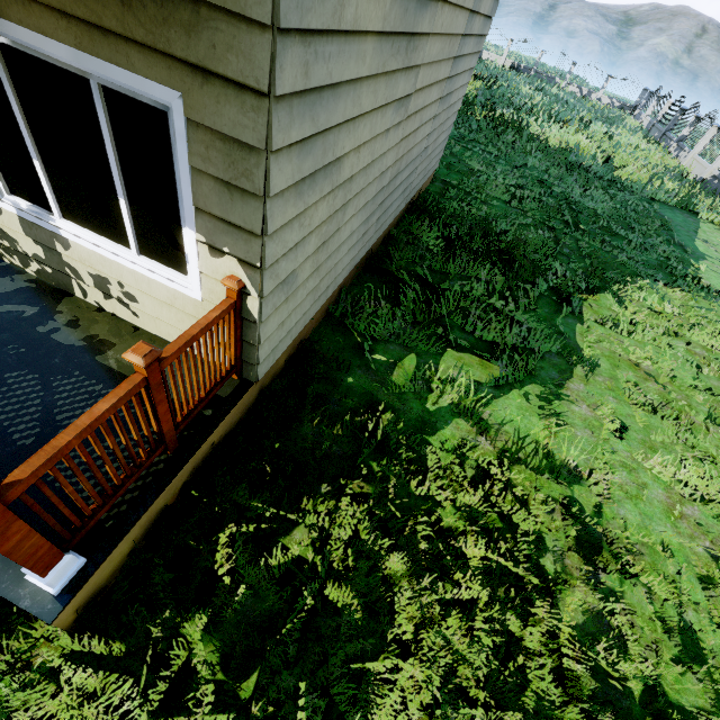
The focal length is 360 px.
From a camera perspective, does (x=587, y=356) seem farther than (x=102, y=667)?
Yes

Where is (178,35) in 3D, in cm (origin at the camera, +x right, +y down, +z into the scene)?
(-86, -154, 171)

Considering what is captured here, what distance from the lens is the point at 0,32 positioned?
2.04 m

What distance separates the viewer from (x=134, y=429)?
2.20 m

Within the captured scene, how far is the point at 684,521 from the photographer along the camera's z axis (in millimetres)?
3953

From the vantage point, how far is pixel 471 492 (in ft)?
11.3

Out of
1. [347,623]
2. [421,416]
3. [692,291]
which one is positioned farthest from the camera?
[692,291]

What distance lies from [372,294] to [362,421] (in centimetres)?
197

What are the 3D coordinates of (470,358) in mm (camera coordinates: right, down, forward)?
(1515, -23, 4922)

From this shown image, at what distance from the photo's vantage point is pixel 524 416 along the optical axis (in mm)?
4426

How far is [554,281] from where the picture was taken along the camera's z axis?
6.89m

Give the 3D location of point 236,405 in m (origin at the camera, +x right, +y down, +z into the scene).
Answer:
(-1.09, 0.40, 3.17)

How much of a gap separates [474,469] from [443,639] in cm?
156

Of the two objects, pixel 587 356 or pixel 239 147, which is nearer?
pixel 239 147

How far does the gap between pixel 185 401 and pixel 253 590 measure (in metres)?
1.46

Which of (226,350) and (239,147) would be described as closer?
(239,147)

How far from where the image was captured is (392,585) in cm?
276

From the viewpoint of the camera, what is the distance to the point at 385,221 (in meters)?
5.74

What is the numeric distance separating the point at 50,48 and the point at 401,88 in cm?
277

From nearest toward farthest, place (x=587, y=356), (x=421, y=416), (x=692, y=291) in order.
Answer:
(x=421, y=416) → (x=587, y=356) → (x=692, y=291)

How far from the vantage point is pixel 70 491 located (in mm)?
1906

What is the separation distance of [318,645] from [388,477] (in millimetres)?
1419

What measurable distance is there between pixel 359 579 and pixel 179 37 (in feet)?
11.4
